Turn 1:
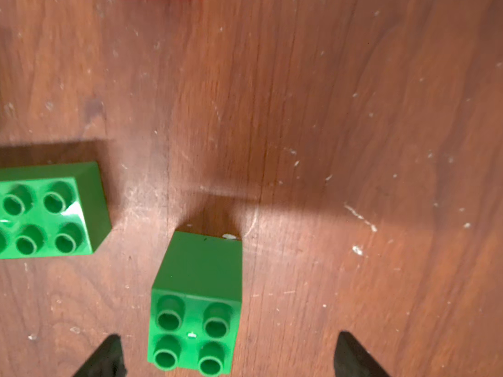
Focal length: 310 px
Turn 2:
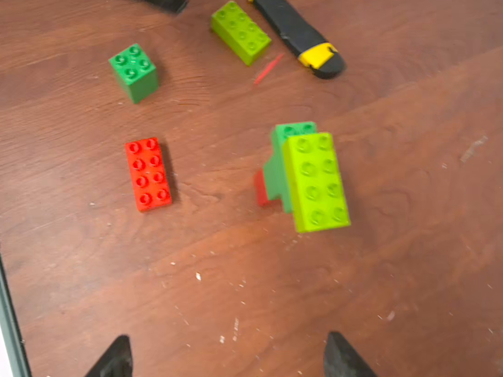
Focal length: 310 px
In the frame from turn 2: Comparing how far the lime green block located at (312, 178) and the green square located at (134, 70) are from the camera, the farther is the green square.
